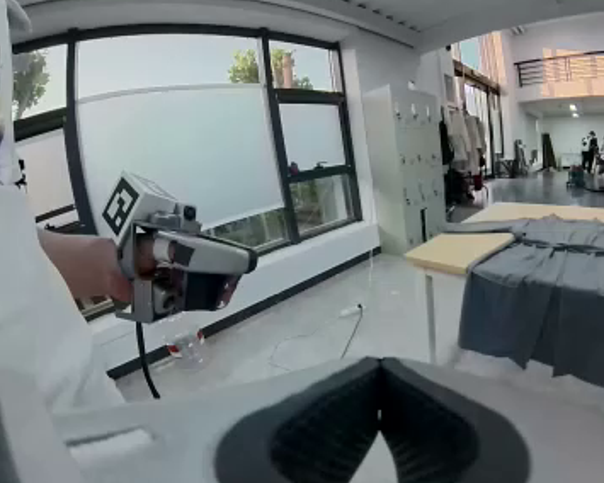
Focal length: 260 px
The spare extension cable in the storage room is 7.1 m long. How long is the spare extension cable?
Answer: 7.1 m
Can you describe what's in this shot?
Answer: A gripper camera view of a bright room with a person's arm holding a handheld device by large windows, pale lockers, and a grey garment draped over a table on the right.
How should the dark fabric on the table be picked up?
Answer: pinch an edge and lift gently
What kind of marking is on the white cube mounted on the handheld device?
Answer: black and white square fiducial marker
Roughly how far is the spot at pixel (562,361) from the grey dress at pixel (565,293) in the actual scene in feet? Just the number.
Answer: 0.7
